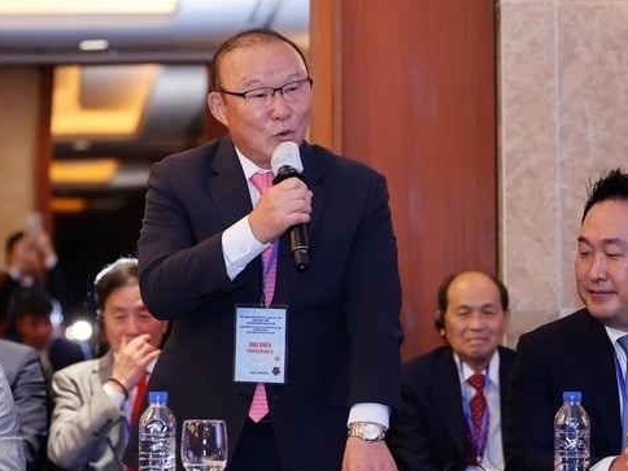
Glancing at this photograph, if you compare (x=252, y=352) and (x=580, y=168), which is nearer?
(x=252, y=352)

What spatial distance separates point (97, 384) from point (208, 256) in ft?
10.2

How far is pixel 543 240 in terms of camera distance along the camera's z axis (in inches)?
336

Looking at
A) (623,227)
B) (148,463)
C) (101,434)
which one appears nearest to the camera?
(148,463)

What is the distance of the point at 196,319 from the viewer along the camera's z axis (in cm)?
525

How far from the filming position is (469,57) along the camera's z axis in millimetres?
8669

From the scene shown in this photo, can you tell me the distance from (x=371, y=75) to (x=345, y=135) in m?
0.22

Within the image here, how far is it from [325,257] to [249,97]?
36 cm

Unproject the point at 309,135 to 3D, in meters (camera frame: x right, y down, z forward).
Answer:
(-0.02, -0.36, 9.07)

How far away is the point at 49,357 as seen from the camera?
11.9m

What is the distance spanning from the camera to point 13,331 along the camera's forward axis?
1367 cm

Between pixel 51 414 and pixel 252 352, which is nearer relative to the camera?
pixel 252 352

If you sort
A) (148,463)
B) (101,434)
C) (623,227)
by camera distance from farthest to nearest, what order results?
(101,434), (623,227), (148,463)

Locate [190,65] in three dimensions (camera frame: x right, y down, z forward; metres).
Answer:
(-0.93, -1.28, 19.14)

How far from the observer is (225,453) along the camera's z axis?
458cm

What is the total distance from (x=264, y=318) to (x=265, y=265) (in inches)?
6.6

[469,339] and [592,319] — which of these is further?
[469,339]

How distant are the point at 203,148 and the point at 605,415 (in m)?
1.09

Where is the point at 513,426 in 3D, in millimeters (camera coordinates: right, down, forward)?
(448, 429, 5719)

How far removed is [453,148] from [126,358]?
1.46 m

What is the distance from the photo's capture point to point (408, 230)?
8.62 m

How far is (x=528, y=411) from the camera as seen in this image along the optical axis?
5.71m

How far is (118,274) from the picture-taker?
8.25m
